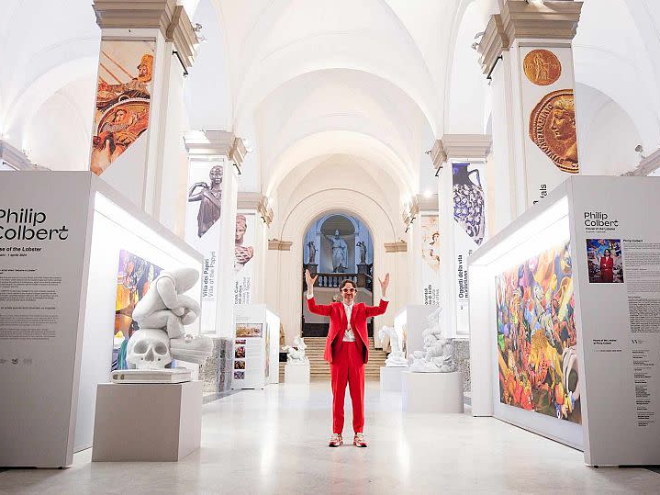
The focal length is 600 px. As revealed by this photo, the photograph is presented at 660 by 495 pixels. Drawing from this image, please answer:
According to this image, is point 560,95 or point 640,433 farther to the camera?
point 560,95

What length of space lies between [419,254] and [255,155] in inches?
241

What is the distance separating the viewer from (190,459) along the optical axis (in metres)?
4.76

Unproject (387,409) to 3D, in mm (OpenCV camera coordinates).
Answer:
(946, 2643, 9899)

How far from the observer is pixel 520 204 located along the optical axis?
8.11 metres

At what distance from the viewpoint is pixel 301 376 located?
1864 cm

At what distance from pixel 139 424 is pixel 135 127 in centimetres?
482

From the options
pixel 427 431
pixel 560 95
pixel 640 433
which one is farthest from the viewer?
pixel 560 95

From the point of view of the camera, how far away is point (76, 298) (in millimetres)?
4643

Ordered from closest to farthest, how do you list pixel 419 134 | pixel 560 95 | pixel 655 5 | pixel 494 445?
pixel 494 445 → pixel 560 95 → pixel 655 5 → pixel 419 134

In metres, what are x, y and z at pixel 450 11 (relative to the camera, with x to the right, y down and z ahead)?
(2.42, -4.74, 12.16)

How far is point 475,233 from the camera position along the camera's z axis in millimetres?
13135

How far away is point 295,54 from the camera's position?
50.3 feet

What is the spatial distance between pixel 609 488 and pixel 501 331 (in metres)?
4.06

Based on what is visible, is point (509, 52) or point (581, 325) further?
point (509, 52)

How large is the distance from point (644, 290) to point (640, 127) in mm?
11118

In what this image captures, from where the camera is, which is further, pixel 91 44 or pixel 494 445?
pixel 91 44

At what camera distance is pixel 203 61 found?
1288cm

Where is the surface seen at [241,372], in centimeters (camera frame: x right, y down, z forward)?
(-222, 314, 1521)

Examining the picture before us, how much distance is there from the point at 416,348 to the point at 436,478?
11.1m

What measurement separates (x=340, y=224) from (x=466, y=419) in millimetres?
26990

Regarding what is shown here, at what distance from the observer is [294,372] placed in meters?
18.6

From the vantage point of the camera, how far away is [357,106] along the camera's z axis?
20079 millimetres
